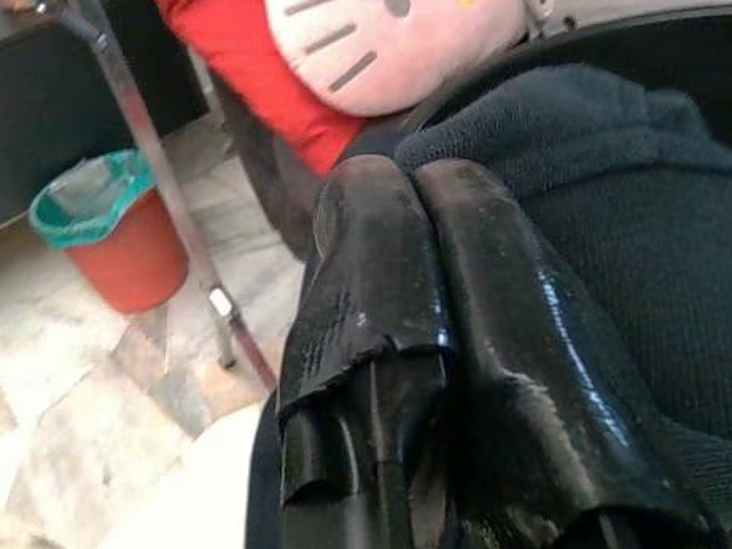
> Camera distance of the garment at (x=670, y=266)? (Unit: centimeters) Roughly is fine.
12 centimeters
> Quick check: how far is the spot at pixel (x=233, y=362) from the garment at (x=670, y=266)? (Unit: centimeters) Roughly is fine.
112 centimeters
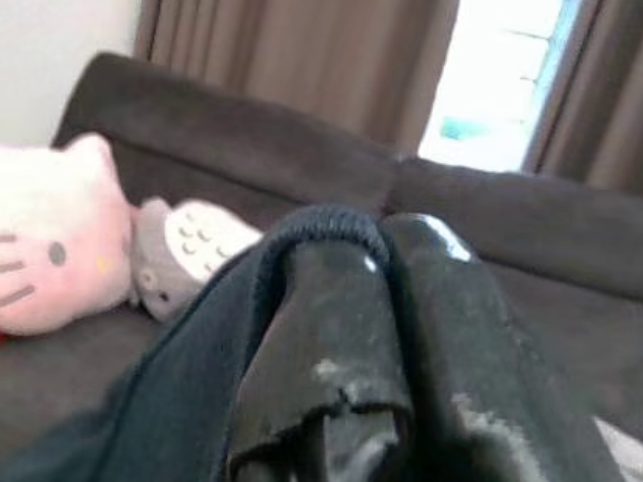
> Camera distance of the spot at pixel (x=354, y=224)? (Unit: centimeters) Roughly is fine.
8 centimeters
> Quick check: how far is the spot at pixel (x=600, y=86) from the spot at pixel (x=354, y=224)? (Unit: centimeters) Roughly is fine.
163 centimeters
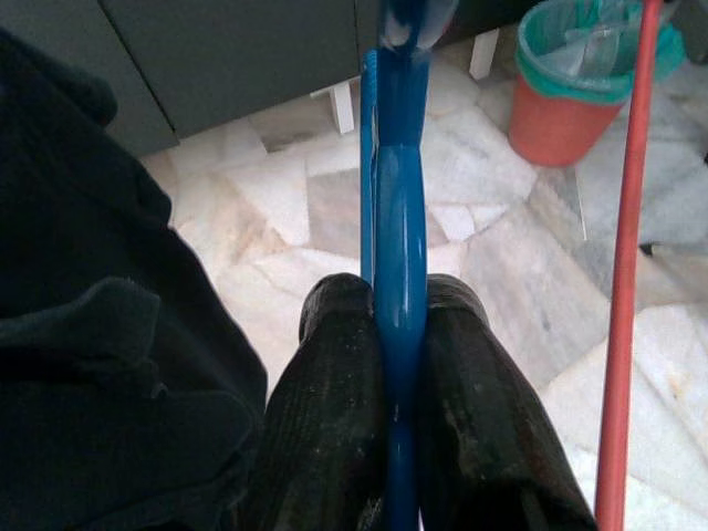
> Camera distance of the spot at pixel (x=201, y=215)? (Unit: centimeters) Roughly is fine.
105 centimeters
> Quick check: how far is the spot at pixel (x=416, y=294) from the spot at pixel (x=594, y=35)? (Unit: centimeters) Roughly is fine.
94 centimeters
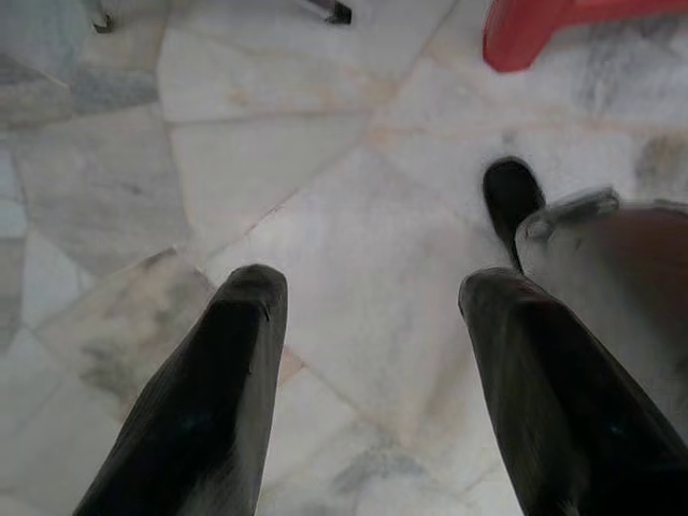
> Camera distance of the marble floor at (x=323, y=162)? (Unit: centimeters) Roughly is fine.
66 centimeters
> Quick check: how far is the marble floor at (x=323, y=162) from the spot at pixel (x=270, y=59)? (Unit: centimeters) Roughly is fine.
18 centimeters
